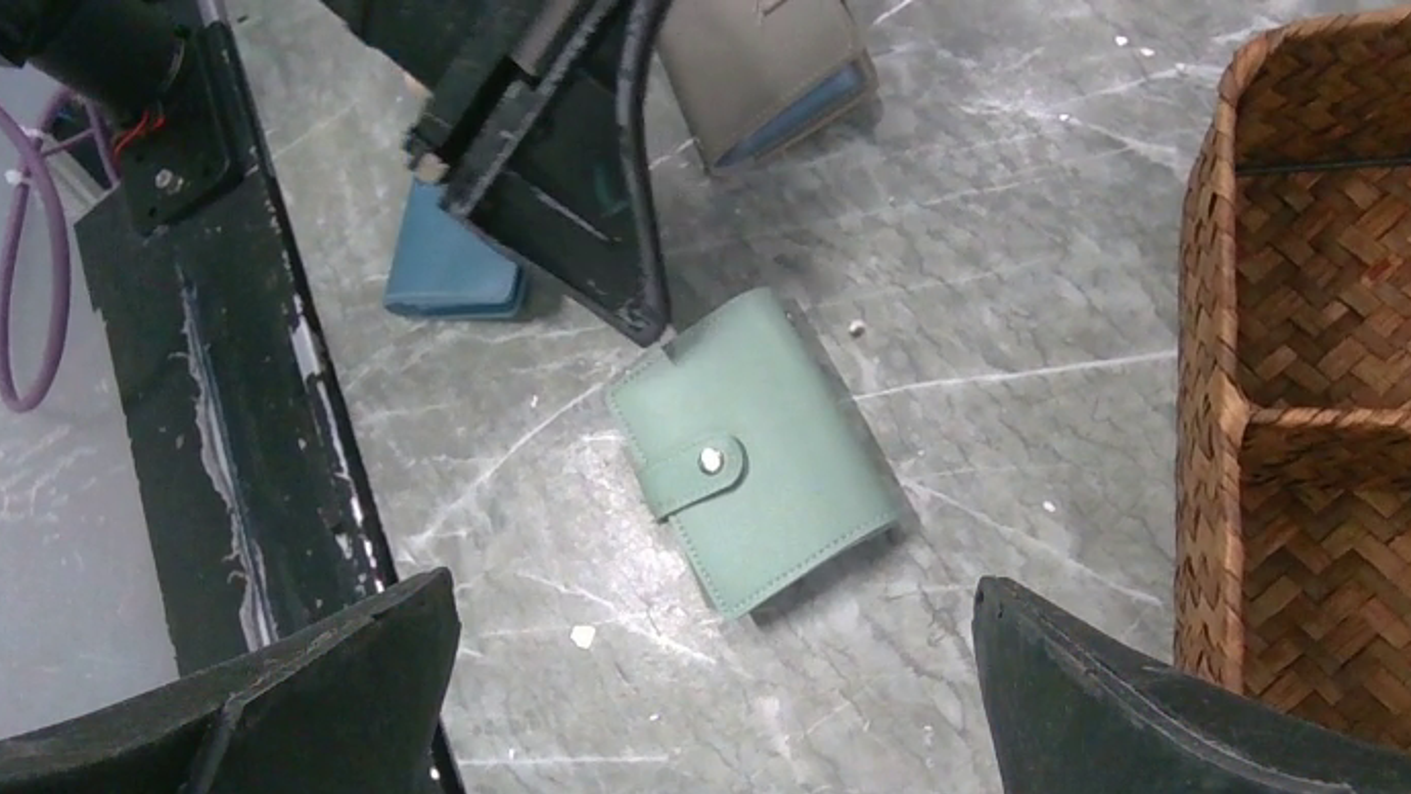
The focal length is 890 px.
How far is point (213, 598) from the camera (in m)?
0.414
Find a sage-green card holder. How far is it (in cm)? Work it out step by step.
Position in the image: (759, 475)
Endpoints: (655, 514), (837, 396)
Apparent size = √((837 − 655)² + (514 − 396)²) = 217 px
True size ≈ 8.0 cm
Depth = focal length × true size / apparent size = 890 × 8.0 / 217 = 32.8 cm
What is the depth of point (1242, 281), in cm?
29.7
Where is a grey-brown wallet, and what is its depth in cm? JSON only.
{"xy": [765, 60], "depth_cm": 35.6}
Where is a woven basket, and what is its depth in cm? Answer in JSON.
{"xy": [1385, 363], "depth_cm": 27.8}
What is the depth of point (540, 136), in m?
0.287
